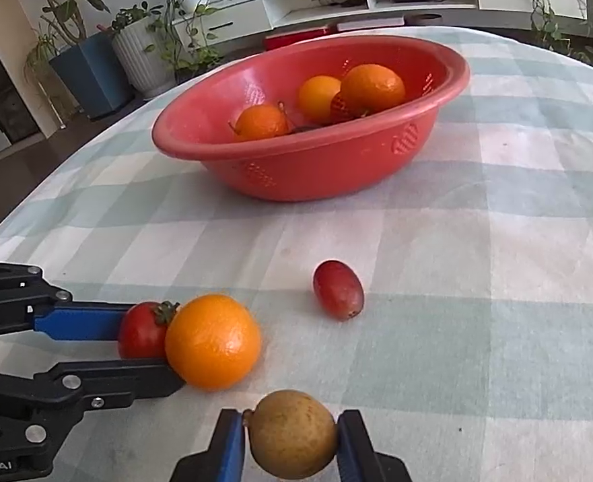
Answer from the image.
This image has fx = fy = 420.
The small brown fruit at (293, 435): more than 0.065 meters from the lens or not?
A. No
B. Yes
B
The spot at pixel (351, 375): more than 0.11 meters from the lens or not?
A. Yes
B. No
A
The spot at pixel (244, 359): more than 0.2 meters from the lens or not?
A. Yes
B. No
B
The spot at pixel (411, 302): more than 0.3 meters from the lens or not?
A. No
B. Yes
A
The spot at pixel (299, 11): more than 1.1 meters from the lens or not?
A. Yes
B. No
A
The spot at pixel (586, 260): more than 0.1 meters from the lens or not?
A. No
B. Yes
B
